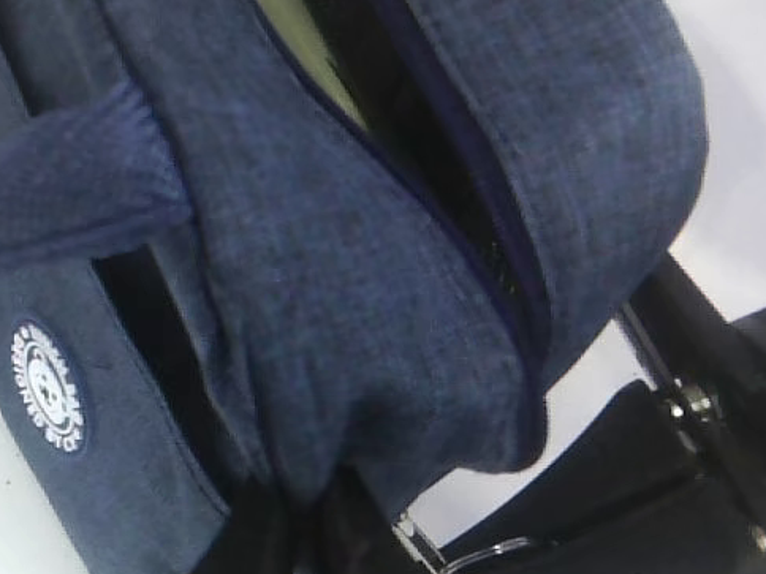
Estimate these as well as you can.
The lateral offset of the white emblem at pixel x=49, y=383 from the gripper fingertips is 1.8 in left.
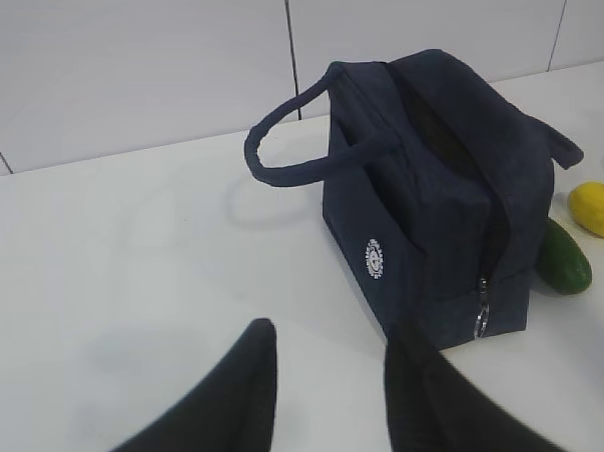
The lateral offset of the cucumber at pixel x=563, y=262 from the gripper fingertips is 8.8 in right.
